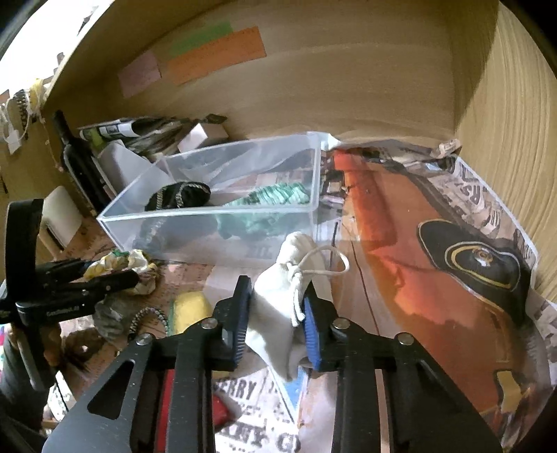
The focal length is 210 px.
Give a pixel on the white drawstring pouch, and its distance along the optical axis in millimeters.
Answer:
(282,314), 101 millimeters

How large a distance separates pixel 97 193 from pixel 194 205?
0.832 ft

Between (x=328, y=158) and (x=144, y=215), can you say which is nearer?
(x=144, y=215)

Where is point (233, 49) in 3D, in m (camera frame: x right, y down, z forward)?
(-0.070, -0.315, 0.270)

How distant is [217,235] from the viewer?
0.177 meters

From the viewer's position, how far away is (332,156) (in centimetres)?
34.6

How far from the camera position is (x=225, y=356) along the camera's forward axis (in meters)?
0.065

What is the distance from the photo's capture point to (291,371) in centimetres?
9.8

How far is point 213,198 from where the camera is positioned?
31.6 cm

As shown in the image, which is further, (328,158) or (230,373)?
(328,158)

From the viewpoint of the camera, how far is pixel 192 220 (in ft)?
0.553

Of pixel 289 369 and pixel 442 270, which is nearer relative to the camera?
pixel 289 369

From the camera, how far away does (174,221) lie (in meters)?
0.175

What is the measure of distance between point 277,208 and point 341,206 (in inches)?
5.08

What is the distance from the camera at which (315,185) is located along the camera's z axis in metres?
0.156

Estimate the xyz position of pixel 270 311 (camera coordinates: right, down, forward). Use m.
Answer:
(-0.002, 0.040, 0.103)

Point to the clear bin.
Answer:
(209, 209)

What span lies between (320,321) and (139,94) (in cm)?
57.2

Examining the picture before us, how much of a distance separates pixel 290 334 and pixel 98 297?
167 millimetres
